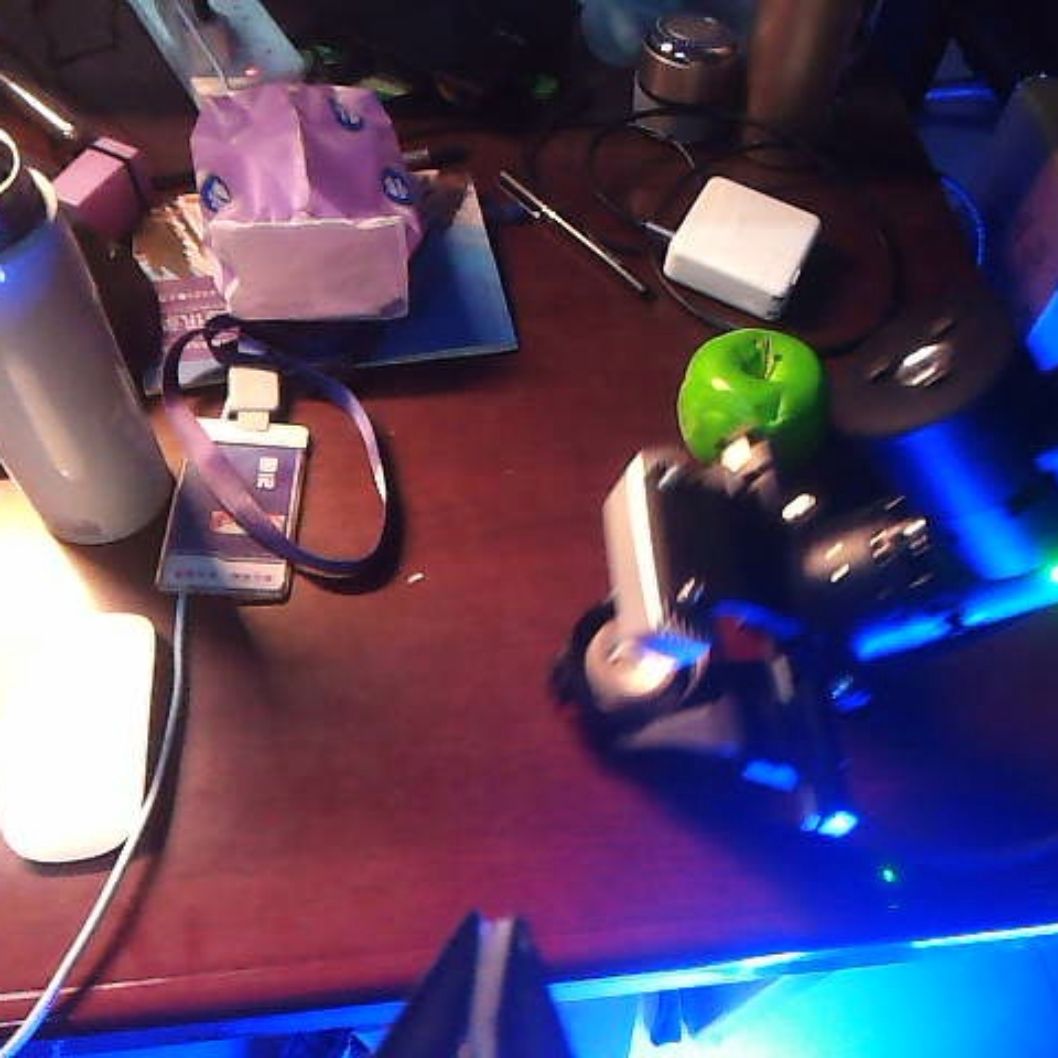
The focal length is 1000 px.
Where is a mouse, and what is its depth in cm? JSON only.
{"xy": [78, 739], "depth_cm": 43.6}
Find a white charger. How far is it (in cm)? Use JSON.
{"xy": [739, 245], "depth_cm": 62.2}
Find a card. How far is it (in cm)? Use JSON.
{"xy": [239, 516], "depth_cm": 50.6}
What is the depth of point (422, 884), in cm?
42.7
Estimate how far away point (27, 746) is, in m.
0.434
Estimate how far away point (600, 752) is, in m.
0.466
